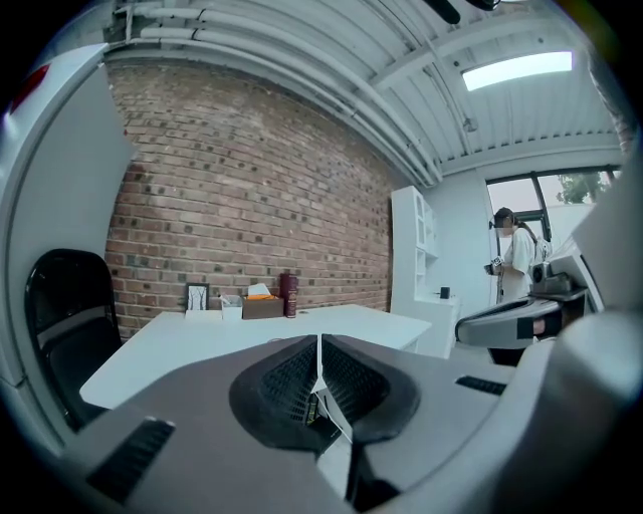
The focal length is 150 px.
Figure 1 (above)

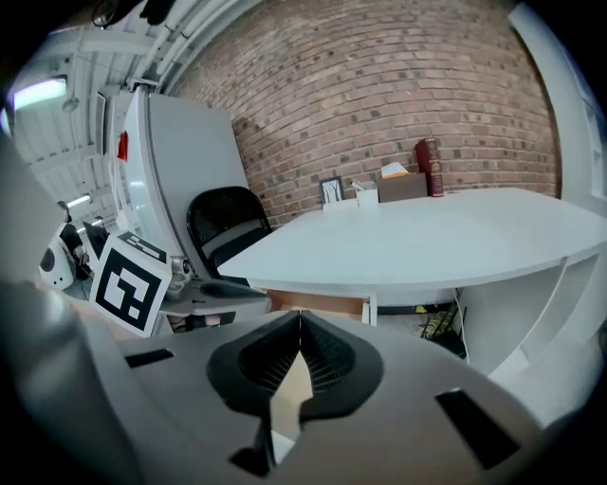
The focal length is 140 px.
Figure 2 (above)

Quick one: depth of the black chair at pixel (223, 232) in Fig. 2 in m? 0.584 meters
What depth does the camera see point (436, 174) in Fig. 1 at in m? 1.867 meters
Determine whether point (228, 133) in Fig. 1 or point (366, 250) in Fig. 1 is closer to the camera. Point (228, 133) in Fig. 1
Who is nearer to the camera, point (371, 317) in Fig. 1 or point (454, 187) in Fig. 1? Point (371, 317) in Fig. 1
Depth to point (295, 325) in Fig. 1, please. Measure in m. 0.659 meters
